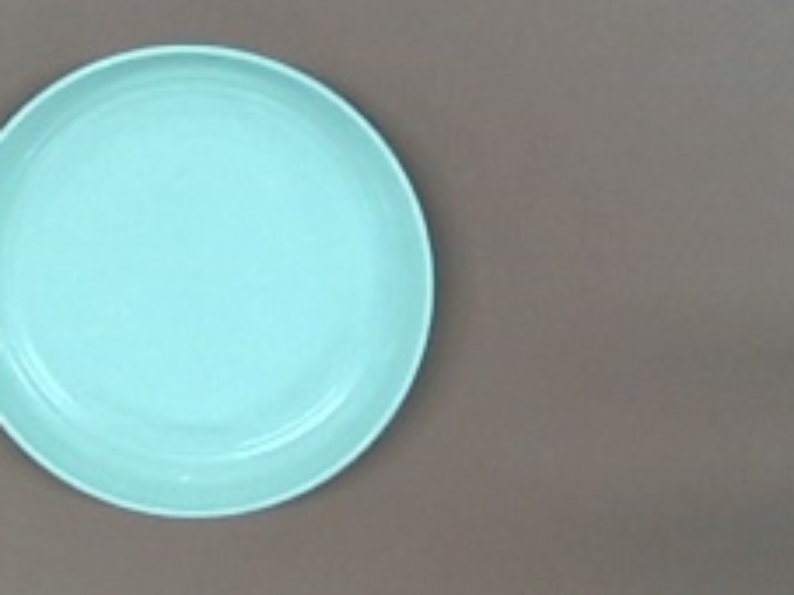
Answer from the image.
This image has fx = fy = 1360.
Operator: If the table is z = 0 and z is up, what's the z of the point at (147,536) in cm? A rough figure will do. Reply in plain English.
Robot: Relative to the table, the height of the point at (147,536) is 0 centimetres.
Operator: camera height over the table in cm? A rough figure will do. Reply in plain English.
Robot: The lens's height over the table is 57 centimetres.
